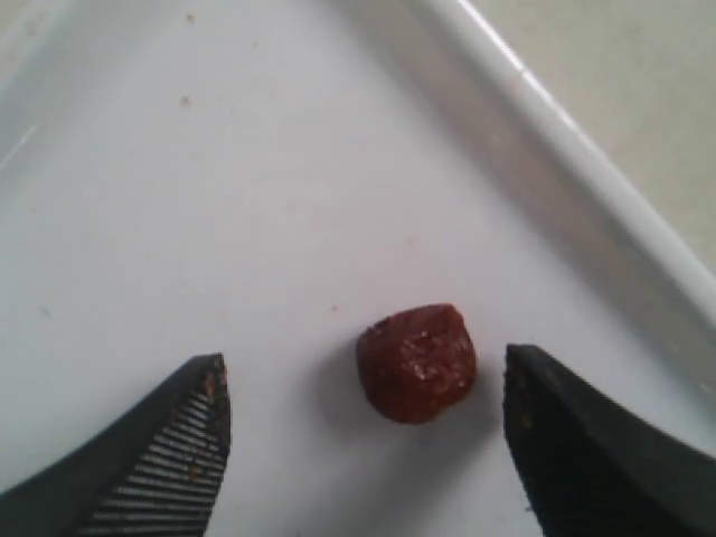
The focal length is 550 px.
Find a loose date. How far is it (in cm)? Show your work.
Pixel: (416, 363)
Opposite edges: (362, 386), (473, 343)
Apparent size = sqrt((473 - 362)^2 + (386 - 343)^2) = 119 px
Real size ≈ 2.6 cm
Distance = focal length * real size / apparent size = 550 * 2.6 / 119 = 12.0 cm
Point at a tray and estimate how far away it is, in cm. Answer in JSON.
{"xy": [537, 112], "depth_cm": 11.6}
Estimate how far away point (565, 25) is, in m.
0.118
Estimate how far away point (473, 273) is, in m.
0.128
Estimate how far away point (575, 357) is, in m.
0.131
